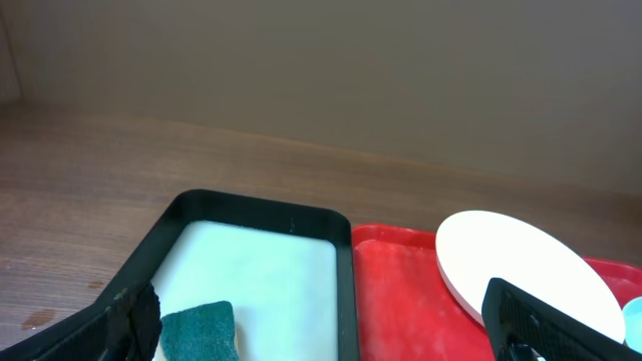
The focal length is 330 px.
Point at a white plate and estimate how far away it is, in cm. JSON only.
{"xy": [492, 246], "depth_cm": 40.0}
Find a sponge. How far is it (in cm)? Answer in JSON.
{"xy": [197, 336], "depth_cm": 22.0}
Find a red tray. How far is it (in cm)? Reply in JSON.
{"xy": [415, 325], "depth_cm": 29.6}
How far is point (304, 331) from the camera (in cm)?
26.9
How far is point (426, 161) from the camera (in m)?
0.632
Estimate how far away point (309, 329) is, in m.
0.272
